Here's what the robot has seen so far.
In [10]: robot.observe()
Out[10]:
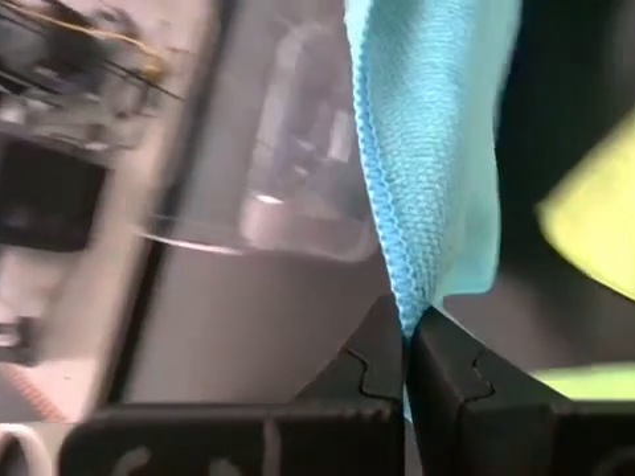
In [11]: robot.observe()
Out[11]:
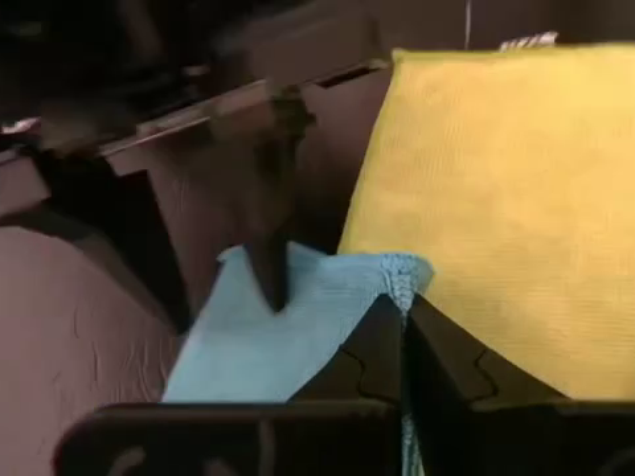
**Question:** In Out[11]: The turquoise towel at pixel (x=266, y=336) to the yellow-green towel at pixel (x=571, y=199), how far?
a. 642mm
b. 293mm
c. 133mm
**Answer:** c.

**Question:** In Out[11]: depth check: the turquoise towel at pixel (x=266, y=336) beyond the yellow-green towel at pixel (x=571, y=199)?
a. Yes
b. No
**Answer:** a.

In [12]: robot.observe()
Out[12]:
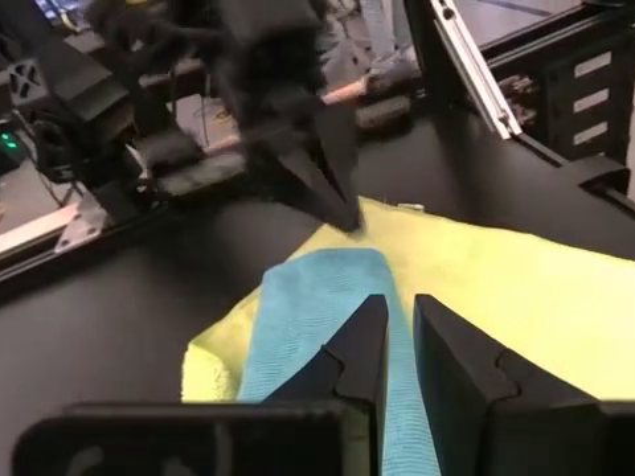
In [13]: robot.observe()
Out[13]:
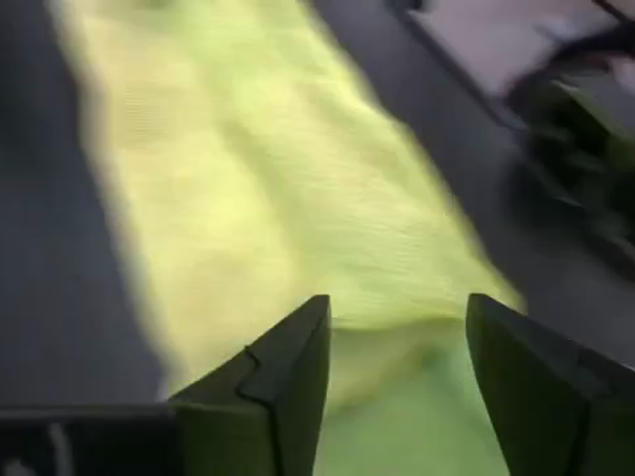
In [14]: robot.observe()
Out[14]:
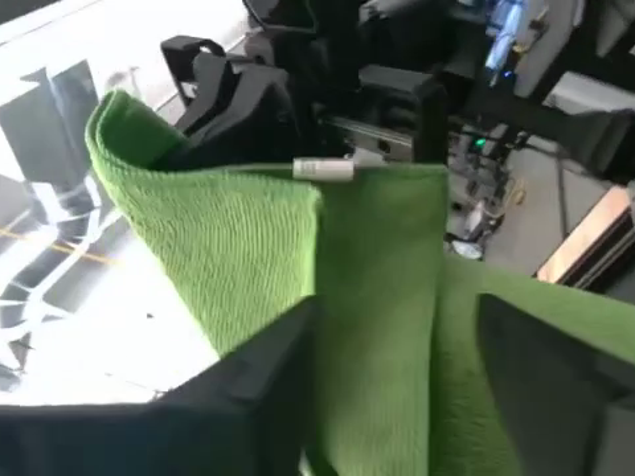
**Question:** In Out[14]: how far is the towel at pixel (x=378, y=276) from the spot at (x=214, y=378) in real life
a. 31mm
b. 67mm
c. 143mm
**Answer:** b.

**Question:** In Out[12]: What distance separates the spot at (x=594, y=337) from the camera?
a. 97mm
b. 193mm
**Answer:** b.

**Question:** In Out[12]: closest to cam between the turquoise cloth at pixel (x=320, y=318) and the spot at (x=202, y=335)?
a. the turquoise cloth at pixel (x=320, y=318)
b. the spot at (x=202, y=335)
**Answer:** a.

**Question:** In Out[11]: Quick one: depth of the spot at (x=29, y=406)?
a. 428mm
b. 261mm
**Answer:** b.

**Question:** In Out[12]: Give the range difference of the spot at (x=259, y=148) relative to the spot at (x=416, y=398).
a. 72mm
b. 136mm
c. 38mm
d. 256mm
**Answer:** a.

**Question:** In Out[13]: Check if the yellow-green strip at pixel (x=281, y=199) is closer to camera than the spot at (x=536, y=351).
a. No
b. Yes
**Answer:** a.

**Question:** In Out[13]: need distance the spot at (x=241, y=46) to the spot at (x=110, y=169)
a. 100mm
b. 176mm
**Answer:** a.

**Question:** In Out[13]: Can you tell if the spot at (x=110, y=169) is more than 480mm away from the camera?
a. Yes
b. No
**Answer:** b.

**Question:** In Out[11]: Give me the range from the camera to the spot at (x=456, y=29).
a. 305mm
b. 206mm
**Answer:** b.

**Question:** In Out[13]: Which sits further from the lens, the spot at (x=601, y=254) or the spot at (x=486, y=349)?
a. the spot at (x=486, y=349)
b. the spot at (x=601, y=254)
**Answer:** b.

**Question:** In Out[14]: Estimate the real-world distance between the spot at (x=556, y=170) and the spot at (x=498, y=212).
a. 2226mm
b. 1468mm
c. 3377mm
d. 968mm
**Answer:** b.

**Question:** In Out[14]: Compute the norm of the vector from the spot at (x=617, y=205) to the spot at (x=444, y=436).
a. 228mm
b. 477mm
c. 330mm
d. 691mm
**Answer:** d.

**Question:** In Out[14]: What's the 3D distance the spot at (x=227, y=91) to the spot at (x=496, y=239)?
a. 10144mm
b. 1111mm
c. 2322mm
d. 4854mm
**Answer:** d.

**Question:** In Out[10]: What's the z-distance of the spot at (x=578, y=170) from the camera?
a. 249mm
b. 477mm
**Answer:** a.

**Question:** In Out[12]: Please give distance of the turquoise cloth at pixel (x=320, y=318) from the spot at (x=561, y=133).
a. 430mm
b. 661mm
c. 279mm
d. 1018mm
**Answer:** a.

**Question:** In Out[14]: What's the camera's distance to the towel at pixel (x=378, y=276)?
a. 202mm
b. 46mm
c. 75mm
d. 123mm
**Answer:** d.

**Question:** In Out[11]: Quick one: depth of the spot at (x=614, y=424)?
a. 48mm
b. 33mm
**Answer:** b.

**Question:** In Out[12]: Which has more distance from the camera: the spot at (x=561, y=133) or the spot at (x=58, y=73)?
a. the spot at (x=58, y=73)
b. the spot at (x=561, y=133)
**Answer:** b.

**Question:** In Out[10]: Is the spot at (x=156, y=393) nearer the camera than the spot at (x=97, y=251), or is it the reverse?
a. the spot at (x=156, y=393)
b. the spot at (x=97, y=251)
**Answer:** a.

